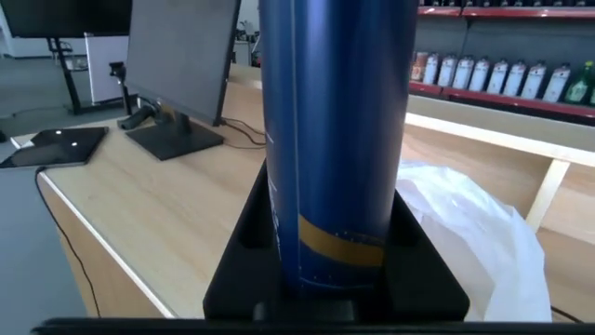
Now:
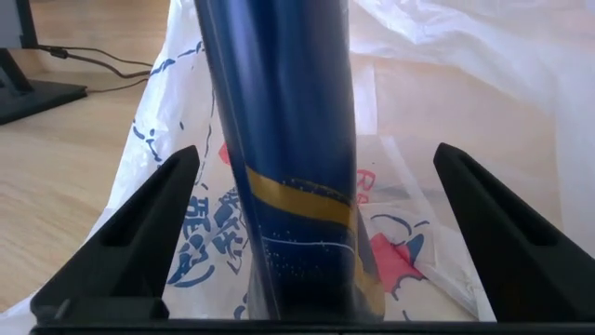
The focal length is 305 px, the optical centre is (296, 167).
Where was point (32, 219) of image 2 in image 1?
[214, 241]
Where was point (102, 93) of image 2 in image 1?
[237, 149]
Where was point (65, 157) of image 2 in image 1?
[221, 200]
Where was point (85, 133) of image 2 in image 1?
[229, 182]
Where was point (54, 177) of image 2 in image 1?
[218, 214]
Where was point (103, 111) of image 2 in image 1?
[237, 164]
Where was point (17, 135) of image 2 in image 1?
[188, 171]
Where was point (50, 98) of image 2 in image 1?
[203, 143]
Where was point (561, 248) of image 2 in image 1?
on the gripper
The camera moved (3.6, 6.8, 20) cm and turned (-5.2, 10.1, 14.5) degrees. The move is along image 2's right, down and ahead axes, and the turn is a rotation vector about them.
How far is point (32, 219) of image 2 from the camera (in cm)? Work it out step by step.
Match in image 1: (214, 241)
Lens distortion: small
Corrected for the turn = (214, 241) rotated by (5.2, -10.1, -14.5) degrees = (175, 242)
Disparity in x = 175 - 32 = 143 px
Pixels from centre = 175 - 296 = -121 px
Depth = (focal length · move right - pixels from centre · move ahead) / disparity = (305 · 3.6 - (-121) · 20) / 143 = (1098 - (-2420)) / 143 = 3518 / 143 = 24.6 cm
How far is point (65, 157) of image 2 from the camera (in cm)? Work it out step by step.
Match in image 1: (221, 200)
Lens distortion: small
Corrected for the turn = (221, 200) rotated by (5.2, -10.1, -14.5) degrees = (170, 199)
Disparity in x = 170 - 65 = 105 px
Pixels from centre = 170 - 296 = -126 px
Depth = (focal length · move right - pixels from centre · move ahead) / disparity = (305 · 3.6 - (-126) · 20) / 105 = (1098 - (-2520)) / 105 = 3618 / 105 = 34.5 cm
